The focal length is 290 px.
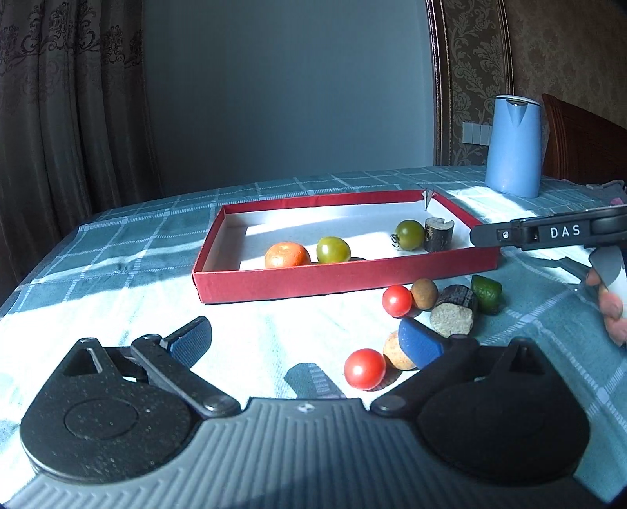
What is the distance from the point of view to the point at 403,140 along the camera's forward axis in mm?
1123

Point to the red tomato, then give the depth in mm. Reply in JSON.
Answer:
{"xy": [365, 368], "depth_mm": 160}

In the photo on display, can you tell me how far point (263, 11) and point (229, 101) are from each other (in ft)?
1.430

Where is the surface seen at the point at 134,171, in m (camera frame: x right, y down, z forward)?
(-0.707, -0.319, 1.032)

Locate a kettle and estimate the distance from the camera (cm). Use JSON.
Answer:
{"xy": [513, 147], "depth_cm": 50.4}

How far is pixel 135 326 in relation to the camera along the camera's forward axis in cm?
22.5

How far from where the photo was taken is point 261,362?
0.194m

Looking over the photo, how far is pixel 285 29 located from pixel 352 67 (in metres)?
0.322

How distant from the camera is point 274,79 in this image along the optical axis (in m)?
1.040

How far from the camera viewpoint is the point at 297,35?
95.6cm

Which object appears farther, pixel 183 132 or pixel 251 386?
pixel 183 132

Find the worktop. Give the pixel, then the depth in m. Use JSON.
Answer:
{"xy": [118, 251], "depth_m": 0.368}

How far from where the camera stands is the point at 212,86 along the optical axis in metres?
1.051

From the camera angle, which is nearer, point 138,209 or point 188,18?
point 138,209

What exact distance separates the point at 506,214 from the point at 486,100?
86.9cm

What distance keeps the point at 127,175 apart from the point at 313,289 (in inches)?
43.26

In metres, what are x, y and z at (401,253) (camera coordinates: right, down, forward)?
(0.110, 0.006, 0.323)

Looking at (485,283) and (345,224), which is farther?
(345,224)

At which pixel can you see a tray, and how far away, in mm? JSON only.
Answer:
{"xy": [345, 280], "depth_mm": 255}

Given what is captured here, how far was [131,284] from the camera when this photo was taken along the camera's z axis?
0.287m

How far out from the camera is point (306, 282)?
0.828ft
